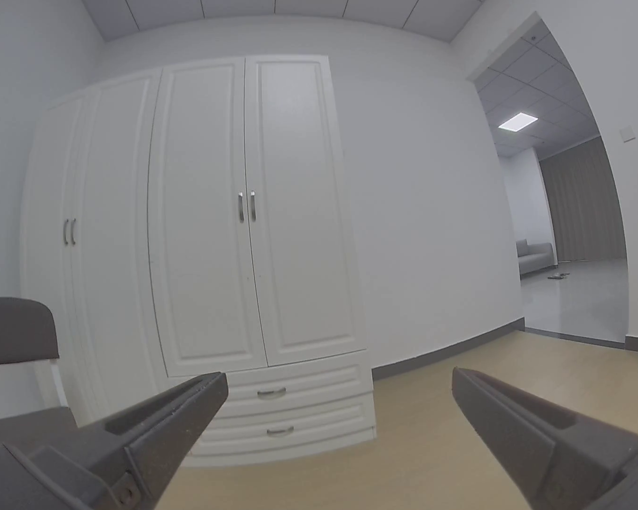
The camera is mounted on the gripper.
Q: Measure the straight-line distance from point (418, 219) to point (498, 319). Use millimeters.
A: 1110 mm
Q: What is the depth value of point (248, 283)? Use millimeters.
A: 879 mm
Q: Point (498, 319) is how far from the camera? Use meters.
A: 1.68 m
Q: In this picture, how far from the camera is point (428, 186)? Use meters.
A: 1.64 m
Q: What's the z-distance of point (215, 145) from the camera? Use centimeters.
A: 89 cm
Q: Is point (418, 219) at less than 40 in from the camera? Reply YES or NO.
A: NO
